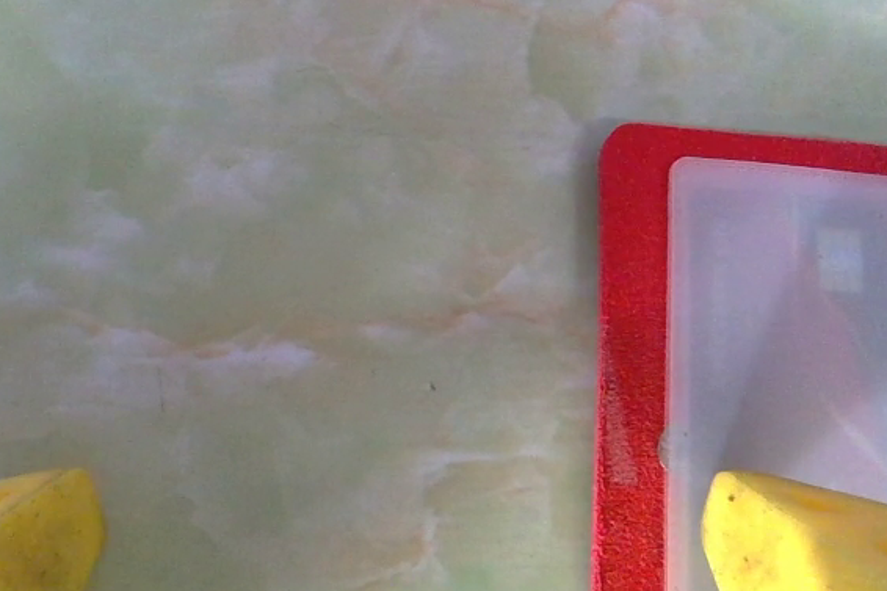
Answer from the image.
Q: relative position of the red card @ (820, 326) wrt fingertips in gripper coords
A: right 7.5 centimeters; up 1.1 centimeters; forward 2.2 centimeters
